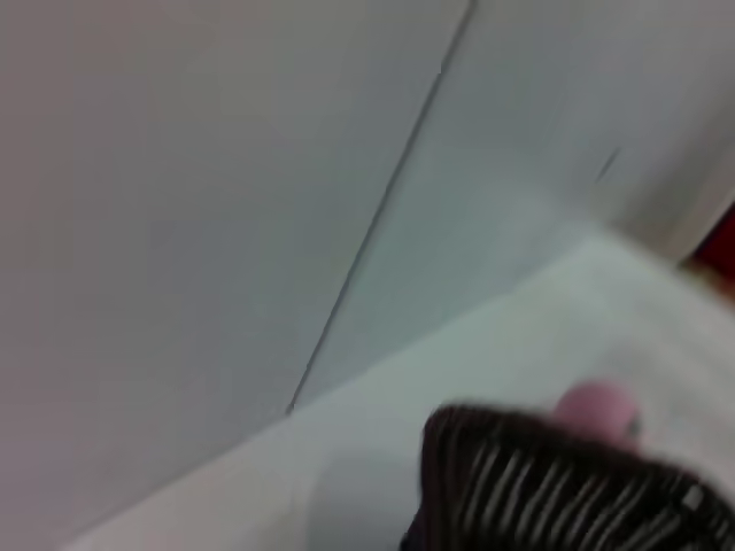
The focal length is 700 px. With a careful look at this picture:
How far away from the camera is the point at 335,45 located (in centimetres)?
26.2

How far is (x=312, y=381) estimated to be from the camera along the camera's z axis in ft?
1.535

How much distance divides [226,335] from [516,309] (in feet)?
1.345

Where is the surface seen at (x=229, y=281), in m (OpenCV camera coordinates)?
(-0.058, 0.001, 0.311)

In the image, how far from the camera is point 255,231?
0.301 meters

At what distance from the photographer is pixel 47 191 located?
20.8 centimetres

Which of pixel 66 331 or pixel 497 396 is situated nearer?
pixel 66 331

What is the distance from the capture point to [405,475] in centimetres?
46.7

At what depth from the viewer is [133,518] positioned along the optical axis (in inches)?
14.91

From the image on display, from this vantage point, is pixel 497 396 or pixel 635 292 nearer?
pixel 497 396

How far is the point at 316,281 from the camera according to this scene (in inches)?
14.77

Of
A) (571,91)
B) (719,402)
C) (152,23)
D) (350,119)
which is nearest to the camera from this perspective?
(152,23)

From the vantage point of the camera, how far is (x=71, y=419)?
0.290 meters

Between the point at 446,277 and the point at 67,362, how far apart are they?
327 mm

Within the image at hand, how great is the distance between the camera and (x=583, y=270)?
812 millimetres

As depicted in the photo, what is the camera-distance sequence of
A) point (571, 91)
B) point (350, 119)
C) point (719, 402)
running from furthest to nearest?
point (719, 402), point (571, 91), point (350, 119)

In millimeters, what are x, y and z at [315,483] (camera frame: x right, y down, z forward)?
(-28, 128, 437)

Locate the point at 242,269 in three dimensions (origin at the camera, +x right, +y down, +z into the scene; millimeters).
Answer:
(-52, -4, 312)

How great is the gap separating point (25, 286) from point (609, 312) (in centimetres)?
64.4

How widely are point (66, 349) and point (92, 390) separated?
0.035 meters

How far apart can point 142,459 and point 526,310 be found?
0.437 m

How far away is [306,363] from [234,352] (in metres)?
0.087

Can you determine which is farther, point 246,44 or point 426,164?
point 426,164
